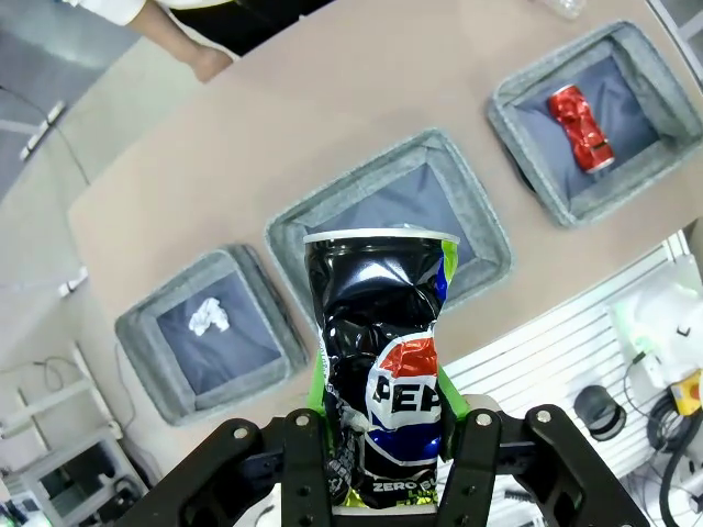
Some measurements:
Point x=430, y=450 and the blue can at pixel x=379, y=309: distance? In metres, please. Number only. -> 0.047
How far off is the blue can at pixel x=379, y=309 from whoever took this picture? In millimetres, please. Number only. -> 111
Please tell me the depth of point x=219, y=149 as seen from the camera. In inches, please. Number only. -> 24.3
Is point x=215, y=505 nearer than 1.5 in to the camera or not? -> Nope.
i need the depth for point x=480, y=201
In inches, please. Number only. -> 19.5
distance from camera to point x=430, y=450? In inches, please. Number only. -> 4.4
